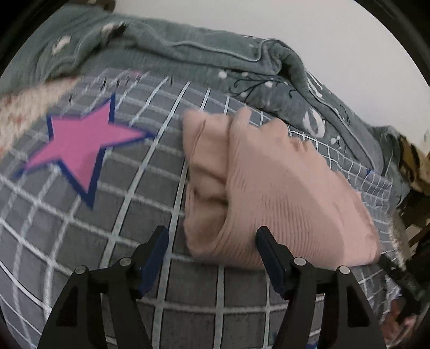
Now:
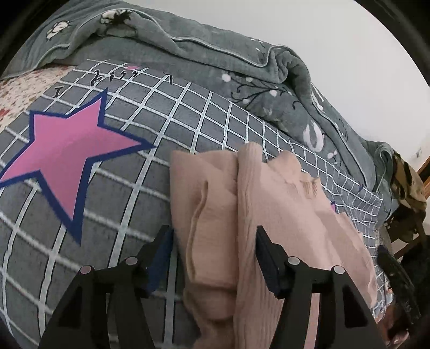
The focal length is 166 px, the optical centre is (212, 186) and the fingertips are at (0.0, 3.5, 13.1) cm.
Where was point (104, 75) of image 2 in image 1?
[110, 81]
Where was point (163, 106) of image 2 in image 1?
[166, 103]
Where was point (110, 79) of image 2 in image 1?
[116, 84]
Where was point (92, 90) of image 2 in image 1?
[102, 94]
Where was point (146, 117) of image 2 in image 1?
[151, 112]
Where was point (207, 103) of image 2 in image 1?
[205, 98]
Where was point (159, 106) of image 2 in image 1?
[162, 103]
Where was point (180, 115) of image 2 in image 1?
[181, 111]
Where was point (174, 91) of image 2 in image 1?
[174, 89]
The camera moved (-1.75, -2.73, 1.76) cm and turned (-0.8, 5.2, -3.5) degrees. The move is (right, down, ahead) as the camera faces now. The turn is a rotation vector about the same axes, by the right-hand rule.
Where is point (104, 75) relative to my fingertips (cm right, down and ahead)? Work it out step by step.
Match in image 1: (110, 81)
Lens distortion: too large to triangulate
Depth by eye ≈ 16.7 cm
Right of the camera ≈ -16.4 cm
Down from the camera ≈ -17.0 cm
From the fingertips = (right, down, depth) - fingertips = (-16.4, -17.0, 16.7) - (0.0, 3.5, 13.1) = (-16.4, -20.5, 3.6) cm
Between the fingers? no
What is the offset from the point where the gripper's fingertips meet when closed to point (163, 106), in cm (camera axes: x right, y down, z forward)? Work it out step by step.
Match in image 1: (166, 103)
Lens distortion: too large to triangulate
Depth by eye ≈ 19.7 cm
Right of the camera ≈ -6.5 cm
Down from the camera ≈ -10.7 cm
From the fingertips = (right, down, depth) - fingertips = (-6.5, -10.7, 19.7) - (0.0, 3.5, 13.1) = (-6.5, -14.2, 6.6) cm
Between the fingers? no
